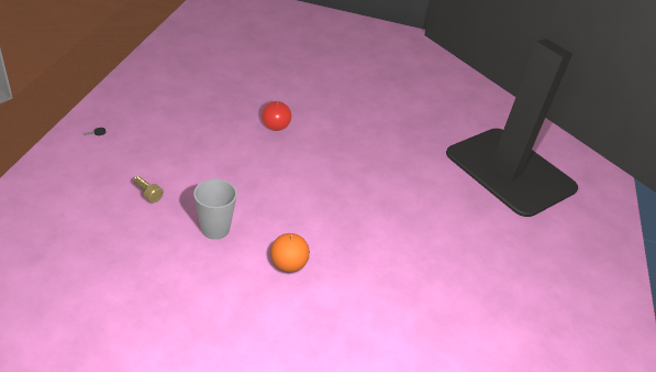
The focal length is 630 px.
Tell me the distance between the camera and the cup located at column 215, row 217. 39.0 inches
Tell me the distance between the camera and the monitor located at column 603, row 44. 39.7 inches
Tell me the distance between the camera and the bolt located at column 148, row 189. 41.8 inches
Tell me the distance between the camera and the spot at pixel column 501, row 107. 56.2 inches
Tell me the distance between the camera and the spot at pixel column 41, row 72. 104.3 inches
Tell me the distance between the camera and the spot at pixel column 524, row 138. 45.8 inches
